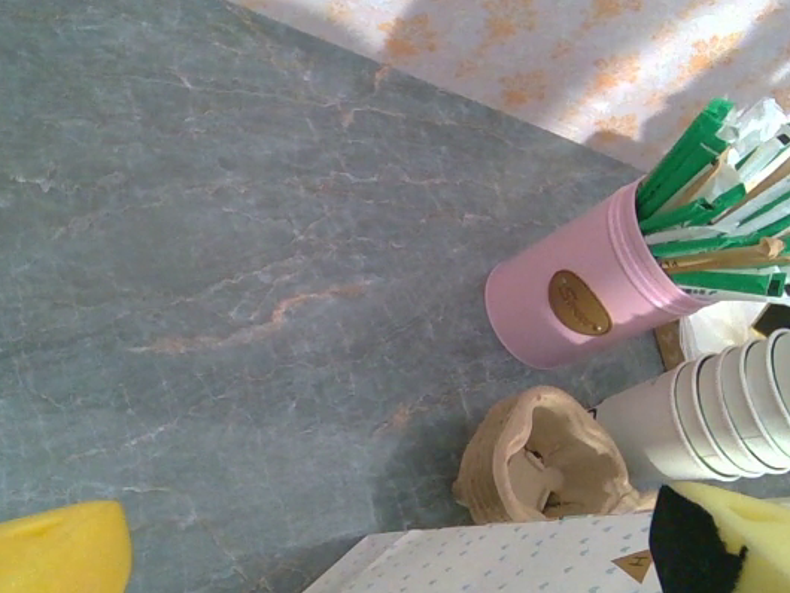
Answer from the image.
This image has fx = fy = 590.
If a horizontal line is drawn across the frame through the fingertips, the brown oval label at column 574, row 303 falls above it.
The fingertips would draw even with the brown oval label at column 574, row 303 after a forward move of 32.1 cm.
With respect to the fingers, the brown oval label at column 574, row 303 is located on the right.
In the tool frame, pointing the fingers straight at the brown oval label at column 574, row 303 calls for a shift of 13.8 cm right and 12.1 cm down.
